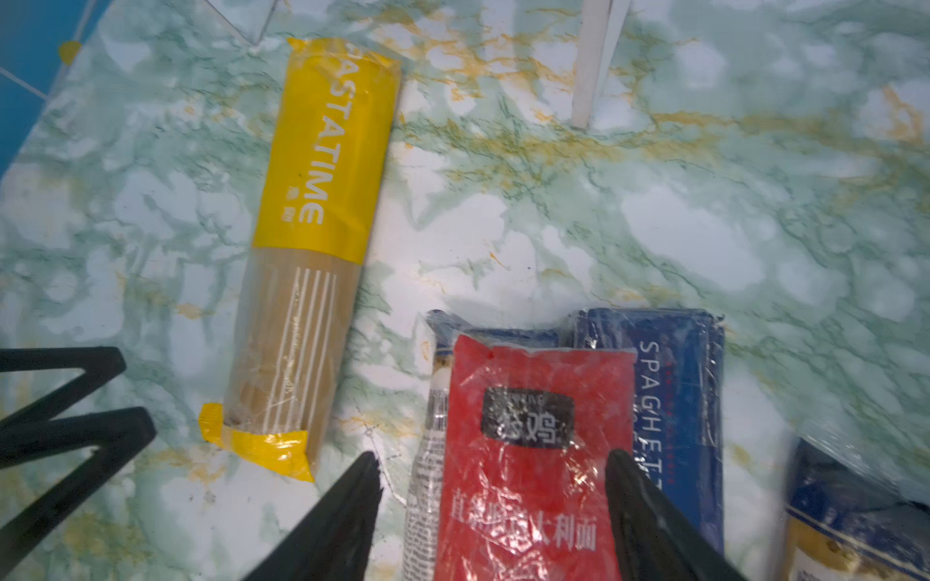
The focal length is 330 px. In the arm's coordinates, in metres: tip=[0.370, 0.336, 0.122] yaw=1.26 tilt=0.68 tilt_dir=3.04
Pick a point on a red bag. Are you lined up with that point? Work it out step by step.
Red bag: at (540, 406)
Spot straight below the gripper: (503, 429)
Error right in the image ≈ 0.017 m
Error up in the image ≈ 0.010 m
Image right, in the arm's axes = (cos(yaw), sin(yaw)) = (cos(1.26), sin(1.26)) = (0.306, 0.952)
Image up, in the arm's axes = (-sin(yaw), cos(yaw)) = (-0.952, 0.306)
Move = error right · image right + error up · image up = 0.017 · (0.306, 0.952) + 0.010 · (-0.952, 0.306) = (-0.004, 0.019) m
Target = tip + move = (0.370, 0.336) + (-0.004, 0.019) = (0.366, 0.355) m
Length of the move = √((-0.004)² + 0.019²) = 0.019 m
Lined up (within 0.02 m)? 0.019 < 0.02, so yes
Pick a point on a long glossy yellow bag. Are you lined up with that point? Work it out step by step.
Long glossy yellow bag: at (269, 422)
Spot straight below the gripper: (503, 429)
Error right in the image ≈ -0.139 m
Error up in the image ≈ -0.007 m (as if seen from straight overhead; perspective puts the point's pixel above the landing spot)
Image right, in the arm's axes = (cos(yaw), sin(yaw)) = (cos(1.26), sin(1.26)) = (0.306, 0.952)
Image up, in the arm's axes = (-sin(yaw), cos(yaw)) = (-0.952, 0.306)
Move = error right · image right + error up · image up = -0.139 · (0.306, 0.952) + (-0.007) · (-0.952, 0.306) = (-0.036, -0.134) m
Target = tip + move = (0.370, 0.336) + (-0.036, -0.134) = (0.334, 0.202) m
Length of the move = √((-0.036)² + (-0.134)²) = 0.139 m
Lined up (within 0.02 m)? 0.139 ≥ 0.02, so no
